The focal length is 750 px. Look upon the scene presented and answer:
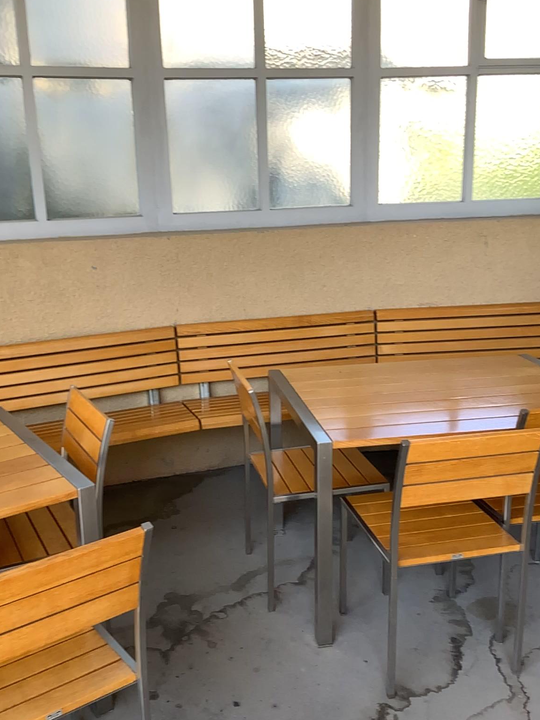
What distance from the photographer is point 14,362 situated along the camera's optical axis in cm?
347

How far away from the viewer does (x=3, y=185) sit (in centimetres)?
352

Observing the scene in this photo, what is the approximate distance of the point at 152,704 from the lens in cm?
228

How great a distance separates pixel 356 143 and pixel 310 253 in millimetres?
632

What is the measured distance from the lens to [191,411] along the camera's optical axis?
3.57 m

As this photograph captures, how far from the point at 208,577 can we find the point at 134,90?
231 centimetres

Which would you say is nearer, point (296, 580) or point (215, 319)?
point (296, 580)

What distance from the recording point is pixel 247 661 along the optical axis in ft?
8.14

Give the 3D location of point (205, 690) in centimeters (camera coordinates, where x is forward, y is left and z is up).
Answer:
(235, 20, -103)

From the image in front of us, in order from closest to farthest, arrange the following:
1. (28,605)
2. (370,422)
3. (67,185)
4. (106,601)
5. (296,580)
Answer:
(28,605)
(106,601)
(370,422)
(296,580)
(67,185)

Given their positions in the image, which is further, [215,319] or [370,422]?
[215,319]

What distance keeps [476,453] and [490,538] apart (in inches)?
13.9

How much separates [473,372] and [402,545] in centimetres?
107

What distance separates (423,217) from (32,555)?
2718mm

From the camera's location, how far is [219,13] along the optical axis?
3696 mm

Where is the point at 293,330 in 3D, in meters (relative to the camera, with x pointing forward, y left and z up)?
(3.95, -0.12, 0.16)

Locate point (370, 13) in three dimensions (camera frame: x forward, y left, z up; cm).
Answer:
(382, -51, 177)

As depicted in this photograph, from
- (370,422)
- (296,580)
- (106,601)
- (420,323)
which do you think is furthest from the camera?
(420,323)

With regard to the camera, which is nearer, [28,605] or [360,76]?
[28,605]

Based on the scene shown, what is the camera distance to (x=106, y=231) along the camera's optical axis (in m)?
3.68

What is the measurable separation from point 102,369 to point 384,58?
84.7 inches

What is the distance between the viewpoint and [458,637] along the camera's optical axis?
2591mm

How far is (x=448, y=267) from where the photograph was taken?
13.4 ft
